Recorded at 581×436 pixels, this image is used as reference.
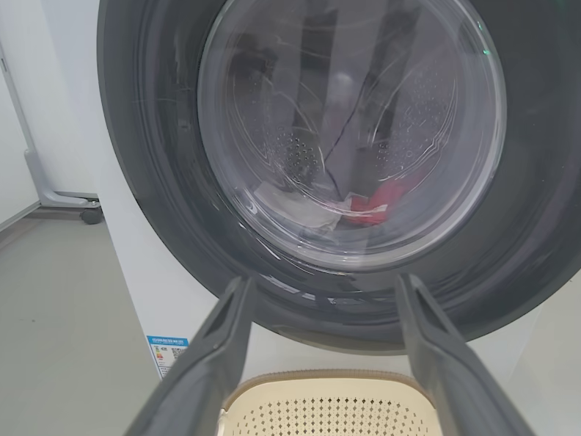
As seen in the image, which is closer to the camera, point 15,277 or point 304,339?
point 304,339

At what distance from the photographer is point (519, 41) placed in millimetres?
284

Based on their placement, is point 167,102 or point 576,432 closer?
point 167,102

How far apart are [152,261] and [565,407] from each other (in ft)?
2.298

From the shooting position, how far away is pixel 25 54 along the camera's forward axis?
997 mm

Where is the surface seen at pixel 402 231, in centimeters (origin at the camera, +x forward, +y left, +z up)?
(37.3, -12.0, -1.5)

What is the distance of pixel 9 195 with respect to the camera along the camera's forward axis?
1.070 metres

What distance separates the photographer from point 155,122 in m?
0.350

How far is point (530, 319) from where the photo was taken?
1.453ft

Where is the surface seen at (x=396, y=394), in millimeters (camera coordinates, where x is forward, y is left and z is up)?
(459, -145, -240)

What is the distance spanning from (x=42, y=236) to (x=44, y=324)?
43.2 centimetres

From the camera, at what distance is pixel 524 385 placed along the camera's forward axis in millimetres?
583

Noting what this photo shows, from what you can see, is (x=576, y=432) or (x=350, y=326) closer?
(x=350, y=326)

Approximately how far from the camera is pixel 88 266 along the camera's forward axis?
95.8 centimetres

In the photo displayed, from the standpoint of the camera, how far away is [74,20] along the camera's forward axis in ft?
1.205

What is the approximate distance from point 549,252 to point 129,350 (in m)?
0.714

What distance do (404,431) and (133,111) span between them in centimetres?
51.4
